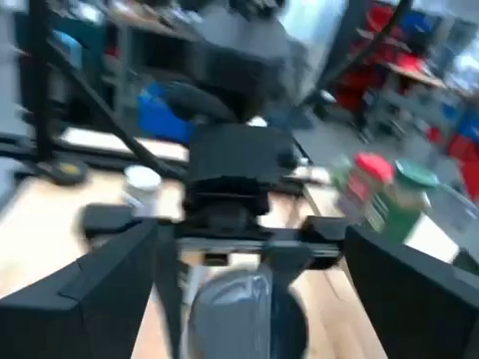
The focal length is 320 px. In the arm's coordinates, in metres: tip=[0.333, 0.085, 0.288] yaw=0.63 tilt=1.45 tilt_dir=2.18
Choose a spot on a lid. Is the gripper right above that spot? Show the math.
Lid: pixel (415, 176)
Where the gripper would land: below the picture
Error right in the picture ≈ 0.203 m
Error up in the picture ≈ 0.214 m
Picture right, in the arm's axes = (cos(yaw), sin(yaw)) = (cos(0.63), sin(0.63)) = (0.808, 0.589)
Picture up, in the arm's axes = (-sin(yaw), cos(yaw)) = (-0.589, 0.808)
Move = error right * picture right + error up * picture up = 0.203 * (0.808, 0.589) + 0.214 * (-0.589, 0.808) = (0.038, 0.292) m
Goal = tip + move = (0.333, 0.085) + (0.038, 0.292) = (0.371, 0.377) m
Length of the move = sqrt(0.038^2 + 0.292^2) = 0.294 m
Lined up (within 0.02 m)? 0.294 >= 0.02, so no
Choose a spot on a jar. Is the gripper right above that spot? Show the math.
Jar: pixel (368, 178)
Where the gripper would land: below the picture
Error right in the picture ≈ 0.189 m
Error up in the picture ≈ 0.273 m
Picture right, in the arm's axes = (cos(yaw), sin(yaw)) = (cos(0.63), sin(0.63)) = (0.808, 0.589)
Picture up, in the arm's axes = (-sin(yaw), cos(yaw)) = (-0.589, 0.808)
Move = error right * picture right + error up * picture up = 0.189 * (0.808, 0.589) + 0.273 * (-0.589, 0.808) = (-0.008, 0.332) m
Goal = tip + move = (0.333, 0.085) + (-0.008, 0.332) = (0.325, 0.417) m
Length of the move = sqrt((-0.008)^2 + 0.332^2) = 0.332 m
Lined up (within 0.02 m)? 0.332 >= 0.02, so no
